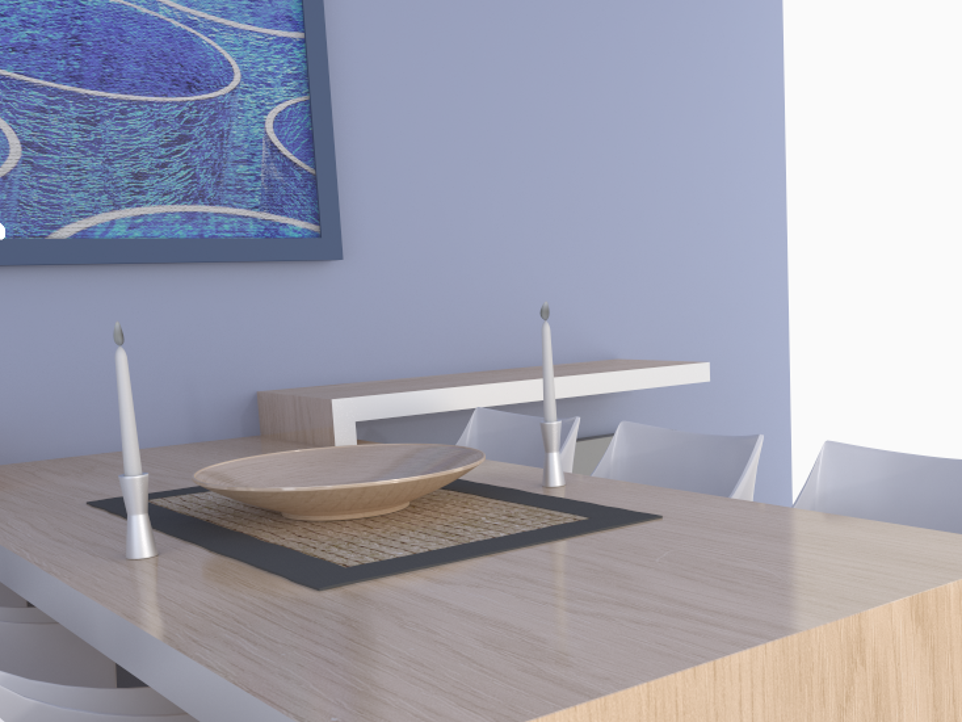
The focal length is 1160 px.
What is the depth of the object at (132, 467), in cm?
170.6
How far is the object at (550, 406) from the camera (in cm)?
219.2
